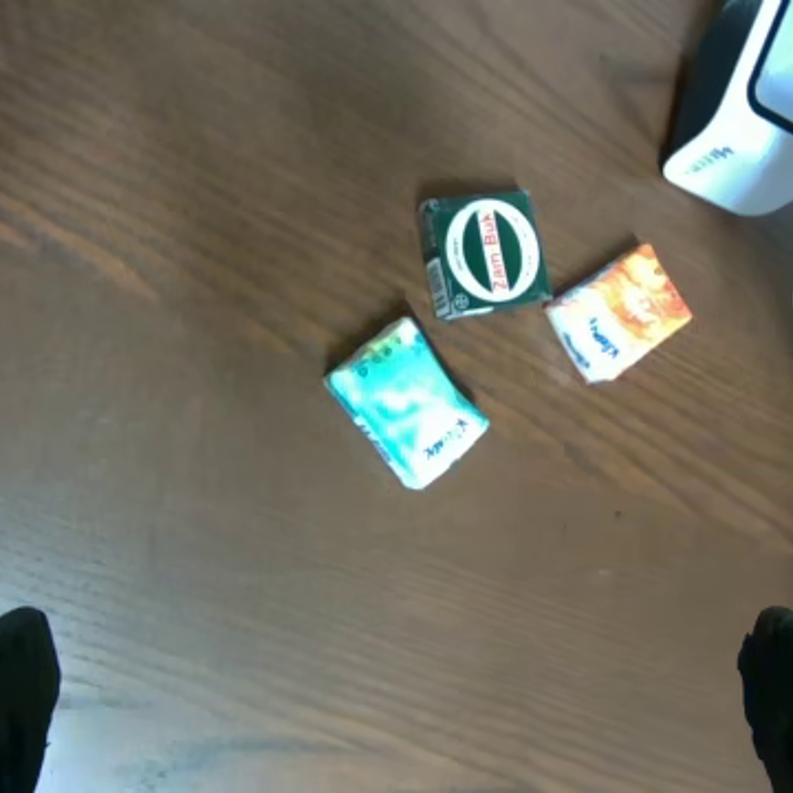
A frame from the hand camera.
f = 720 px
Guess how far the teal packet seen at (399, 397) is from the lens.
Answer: 36.0 centimeters.
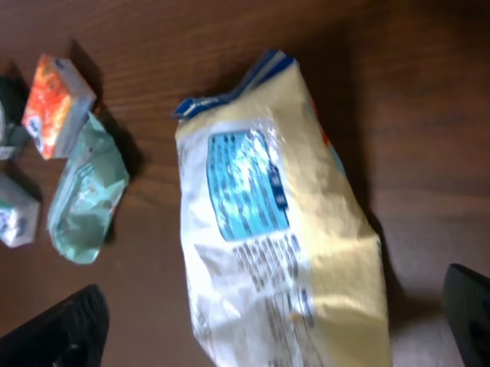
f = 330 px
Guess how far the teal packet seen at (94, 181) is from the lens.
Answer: 24.7 centimeters.
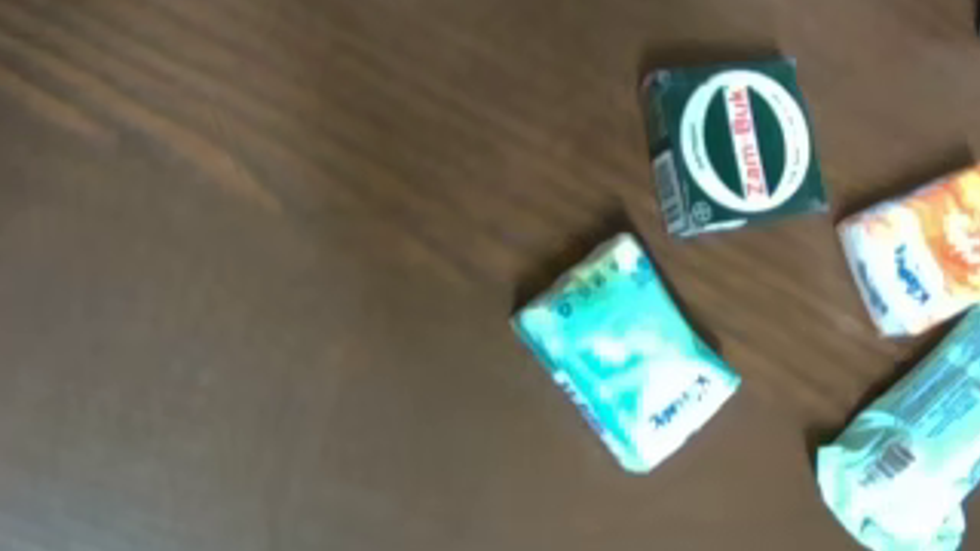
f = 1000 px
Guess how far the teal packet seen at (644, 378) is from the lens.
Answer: 36.0 centimeters.
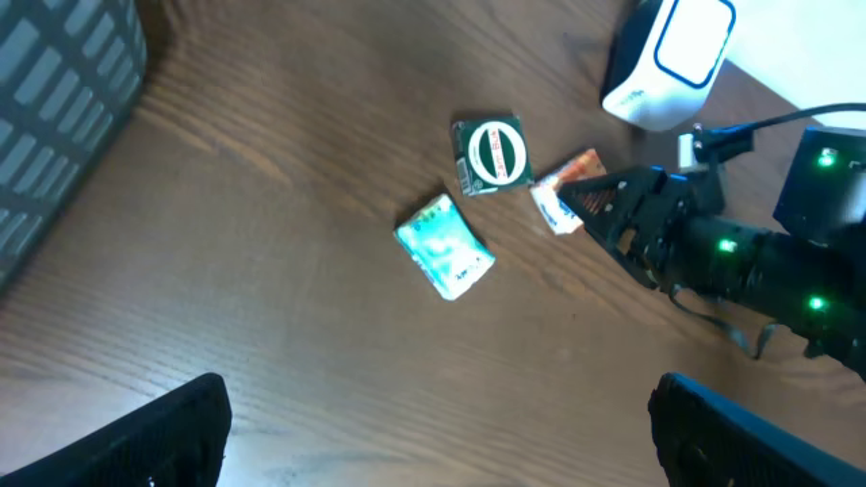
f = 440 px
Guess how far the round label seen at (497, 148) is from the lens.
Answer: 39.2 centimeters.
